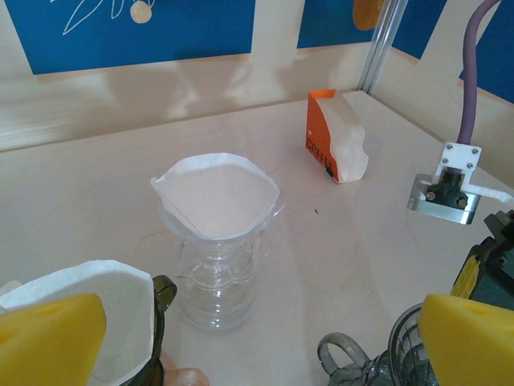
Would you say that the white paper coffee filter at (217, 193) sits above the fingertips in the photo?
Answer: Yes
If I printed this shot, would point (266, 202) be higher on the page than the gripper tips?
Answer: Yes
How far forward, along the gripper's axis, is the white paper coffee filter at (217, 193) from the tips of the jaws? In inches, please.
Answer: 7.6 in
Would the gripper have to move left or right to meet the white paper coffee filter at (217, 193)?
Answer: Left
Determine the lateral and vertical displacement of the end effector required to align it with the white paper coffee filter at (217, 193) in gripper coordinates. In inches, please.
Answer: 1.6 in to the left; 2.2 in down
